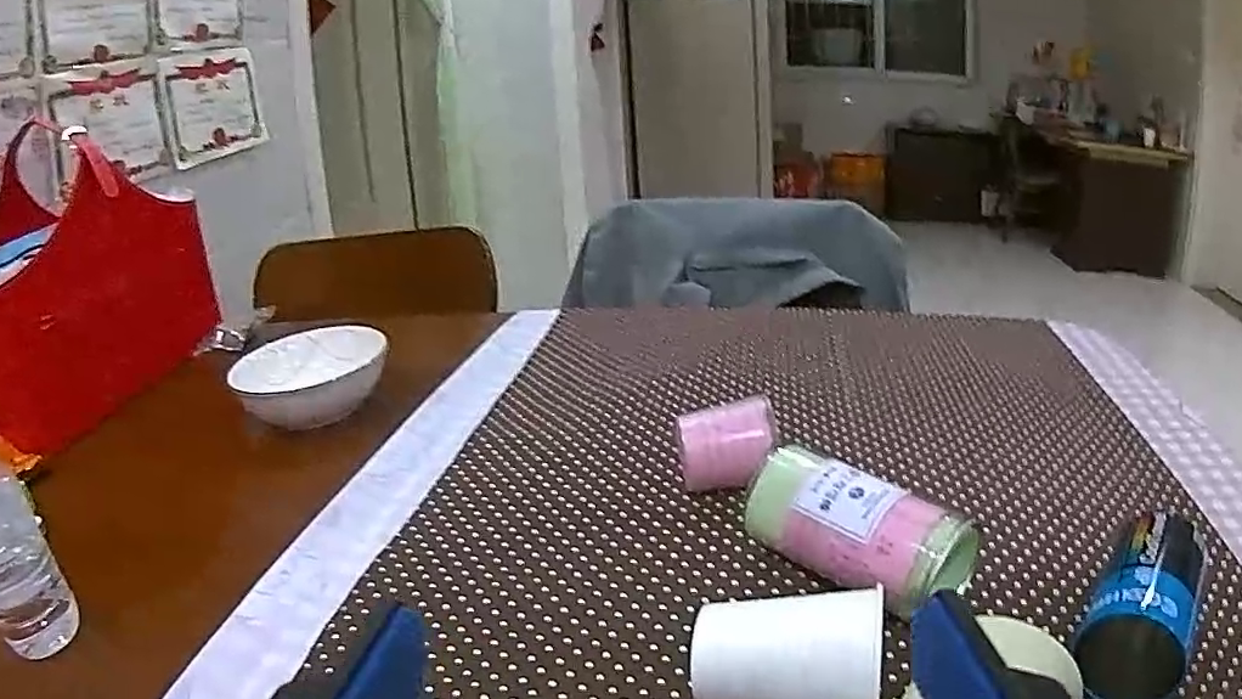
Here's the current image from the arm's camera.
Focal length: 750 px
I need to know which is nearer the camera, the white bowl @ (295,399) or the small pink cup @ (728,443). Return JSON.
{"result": "small pink cup"}
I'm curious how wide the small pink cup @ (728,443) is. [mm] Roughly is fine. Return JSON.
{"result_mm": 67}
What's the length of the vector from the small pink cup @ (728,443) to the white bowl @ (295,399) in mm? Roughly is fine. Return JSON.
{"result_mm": 396}
